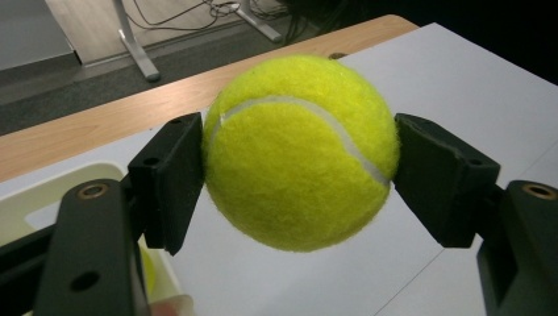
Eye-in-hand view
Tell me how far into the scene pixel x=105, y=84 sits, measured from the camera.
145.3 cm
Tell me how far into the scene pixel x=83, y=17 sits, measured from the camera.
185.9 cm
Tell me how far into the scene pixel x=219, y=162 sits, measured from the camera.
9.5 cm
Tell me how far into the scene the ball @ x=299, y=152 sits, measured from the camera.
8.5 cm
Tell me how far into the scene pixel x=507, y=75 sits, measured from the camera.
49.5 cm
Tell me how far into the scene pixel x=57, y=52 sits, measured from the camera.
146.8 cm
